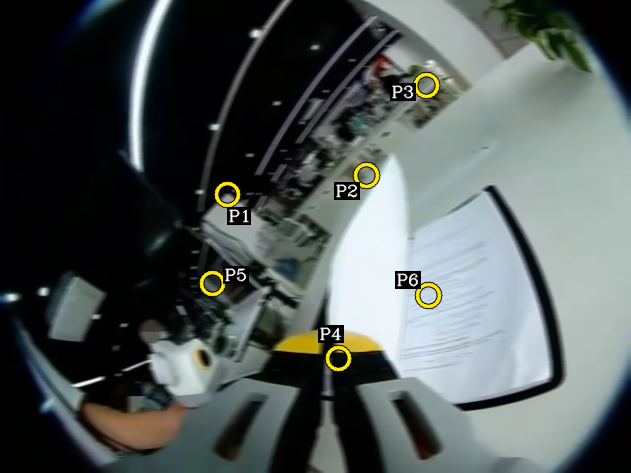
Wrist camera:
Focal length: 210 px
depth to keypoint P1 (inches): 184.8
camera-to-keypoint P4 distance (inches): 3.2
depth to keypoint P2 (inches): 132.6
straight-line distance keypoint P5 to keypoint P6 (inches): 32.6
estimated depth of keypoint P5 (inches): 31.1
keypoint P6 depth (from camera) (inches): 10.0
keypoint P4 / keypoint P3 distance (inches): 106.8
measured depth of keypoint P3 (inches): 66.4
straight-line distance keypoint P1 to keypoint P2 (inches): 133.6
